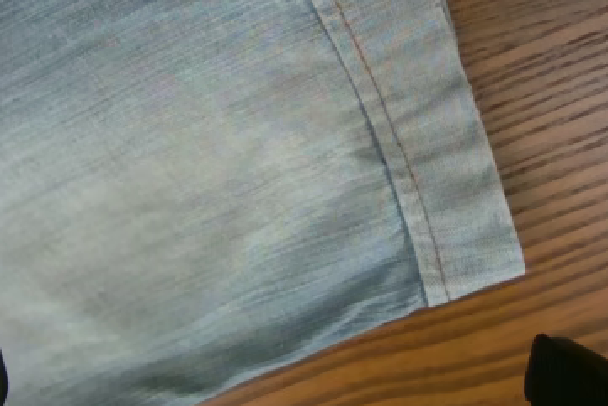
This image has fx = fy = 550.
my fingertips and the blue cloth near (x=117, y=147): how far apart in centimeters? Just the number.
10.6

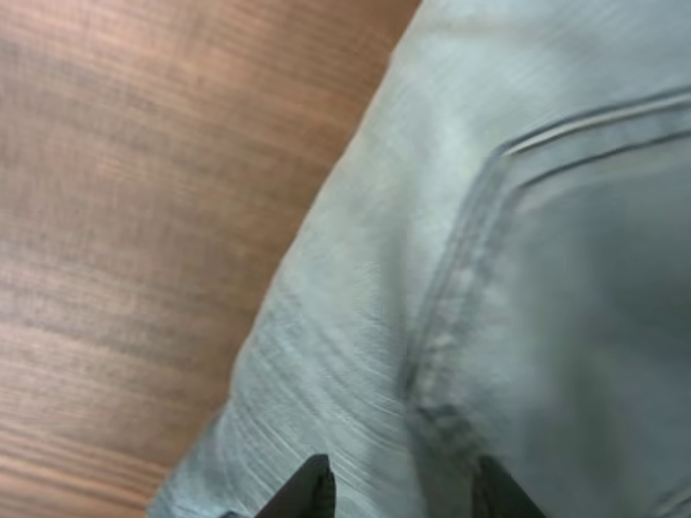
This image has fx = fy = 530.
my fingertips and the blue cloth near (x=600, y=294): how far apart in centimeters? Just the number.
10.6

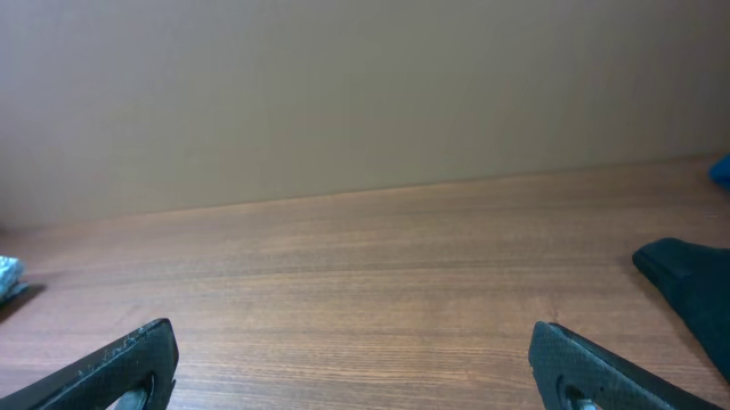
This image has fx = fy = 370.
my fingertips and the black garment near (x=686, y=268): how far apart in centimeters? Just the number.
34.6

